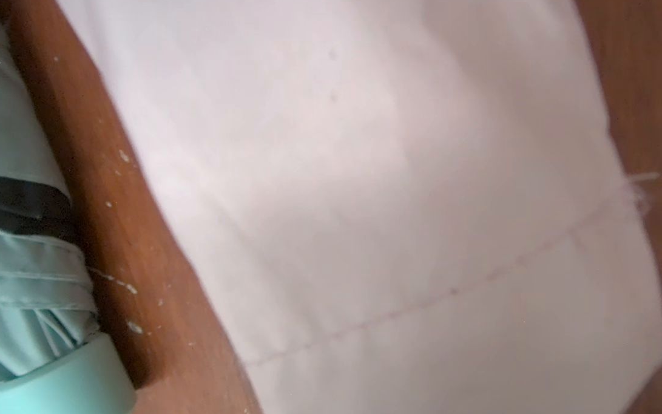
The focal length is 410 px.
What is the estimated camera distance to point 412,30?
0.068m

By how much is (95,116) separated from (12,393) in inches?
2.66

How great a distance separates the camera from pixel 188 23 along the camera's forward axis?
78mm

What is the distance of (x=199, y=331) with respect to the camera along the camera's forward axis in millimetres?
114

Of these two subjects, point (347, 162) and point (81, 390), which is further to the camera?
point (81, 390)

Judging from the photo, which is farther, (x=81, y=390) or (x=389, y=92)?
(x=81, y=390)

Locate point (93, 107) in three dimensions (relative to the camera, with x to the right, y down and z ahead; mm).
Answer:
(-57, -22, 111)

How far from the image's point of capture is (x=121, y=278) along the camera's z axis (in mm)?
121

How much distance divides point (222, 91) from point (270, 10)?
0.016 metres

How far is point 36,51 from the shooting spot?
0.115 m

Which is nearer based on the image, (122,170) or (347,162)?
(347,162)

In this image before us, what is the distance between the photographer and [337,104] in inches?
2.77

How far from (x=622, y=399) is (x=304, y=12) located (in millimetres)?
91

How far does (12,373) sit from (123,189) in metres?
0.051

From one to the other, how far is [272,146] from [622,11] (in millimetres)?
62

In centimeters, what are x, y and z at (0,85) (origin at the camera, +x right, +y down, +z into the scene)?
(-7.5, -2.5, 10.7)

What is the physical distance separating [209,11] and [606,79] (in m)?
0.068

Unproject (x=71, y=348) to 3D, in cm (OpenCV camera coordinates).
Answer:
(-6.7, 3.5, 11.1)

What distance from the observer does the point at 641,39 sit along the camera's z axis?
0.216 ft

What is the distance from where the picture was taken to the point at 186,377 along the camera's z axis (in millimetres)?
120

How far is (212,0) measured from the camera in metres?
0.074
